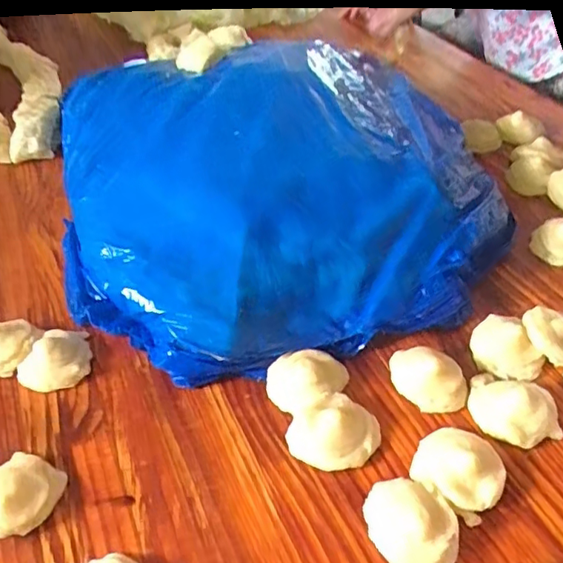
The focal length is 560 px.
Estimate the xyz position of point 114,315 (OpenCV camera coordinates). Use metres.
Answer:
(-0.211, 0.043, 0.707)

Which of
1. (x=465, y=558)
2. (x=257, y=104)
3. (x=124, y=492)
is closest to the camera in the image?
(x=465, y=558)

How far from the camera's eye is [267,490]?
1.791 ft

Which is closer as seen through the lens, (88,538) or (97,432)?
(88,538)

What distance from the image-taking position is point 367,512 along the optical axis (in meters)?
0.524

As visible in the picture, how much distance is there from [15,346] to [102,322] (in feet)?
0.349

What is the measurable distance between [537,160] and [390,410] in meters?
0.497

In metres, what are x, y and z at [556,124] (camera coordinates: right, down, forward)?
(0.488, -0.279, 0.994)

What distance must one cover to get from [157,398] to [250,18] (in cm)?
111.8

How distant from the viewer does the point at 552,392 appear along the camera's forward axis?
61.4 centimetres

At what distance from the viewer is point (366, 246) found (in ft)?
2.243

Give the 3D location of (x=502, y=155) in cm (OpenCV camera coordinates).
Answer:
(38.4, -21.8, 97.4)

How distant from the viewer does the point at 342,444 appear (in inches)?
21.66

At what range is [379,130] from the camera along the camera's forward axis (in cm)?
82.2

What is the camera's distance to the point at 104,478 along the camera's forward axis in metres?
0.558

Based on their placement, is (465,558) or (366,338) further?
(366,338)

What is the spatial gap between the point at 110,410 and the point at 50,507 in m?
0.120

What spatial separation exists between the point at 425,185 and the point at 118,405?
0.462m

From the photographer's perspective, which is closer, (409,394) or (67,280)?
(409,394)

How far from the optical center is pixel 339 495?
539mm

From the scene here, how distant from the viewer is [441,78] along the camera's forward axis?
1230 mm

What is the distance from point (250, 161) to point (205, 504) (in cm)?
43.6

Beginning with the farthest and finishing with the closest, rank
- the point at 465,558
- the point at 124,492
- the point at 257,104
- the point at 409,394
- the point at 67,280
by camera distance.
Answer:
the point at 257,104
the point at 67,280
the point at 409,394
the point at 124,492
the point at 465,558
